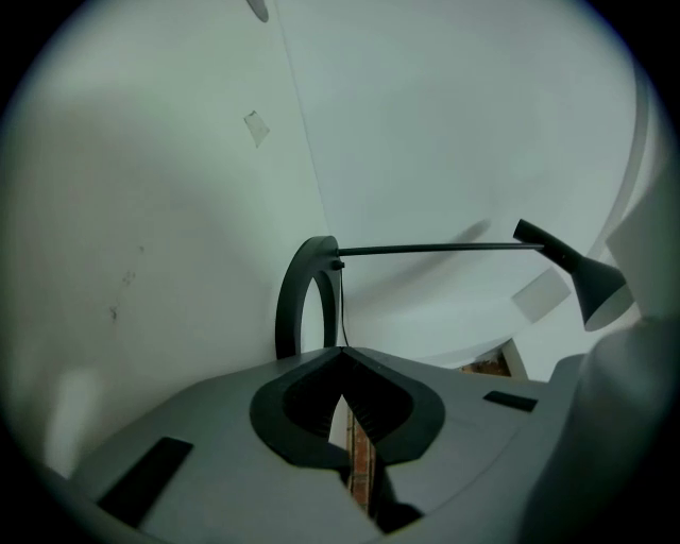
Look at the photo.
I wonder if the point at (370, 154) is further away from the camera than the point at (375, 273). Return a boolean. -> False
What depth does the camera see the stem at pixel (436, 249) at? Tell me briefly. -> That's 188 millimeters.
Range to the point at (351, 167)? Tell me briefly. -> Approximately 206 millimeters.
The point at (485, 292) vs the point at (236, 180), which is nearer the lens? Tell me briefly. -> The closer one is the point at (236, 180).
